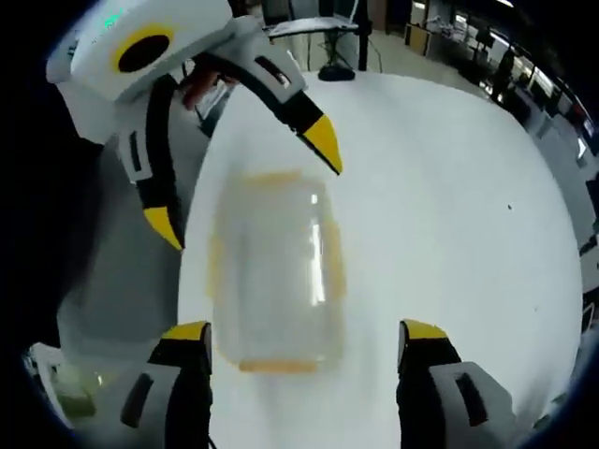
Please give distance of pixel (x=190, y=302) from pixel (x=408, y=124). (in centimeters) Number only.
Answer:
49.1
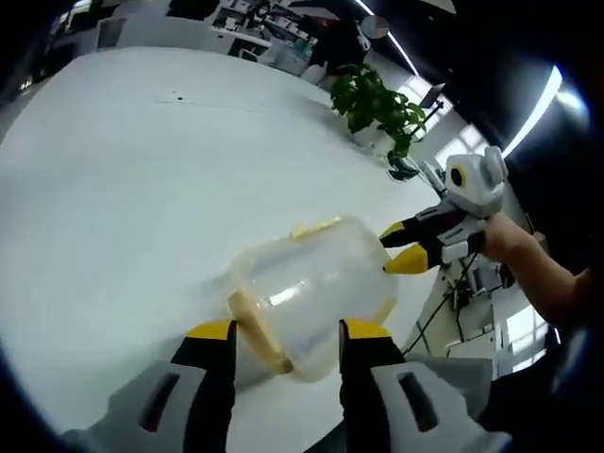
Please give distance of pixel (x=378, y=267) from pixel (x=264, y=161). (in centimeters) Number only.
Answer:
23.8
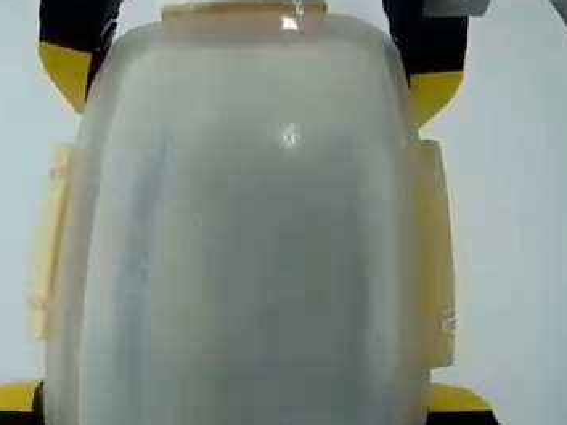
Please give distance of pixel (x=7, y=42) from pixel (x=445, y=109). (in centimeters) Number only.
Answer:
36.2
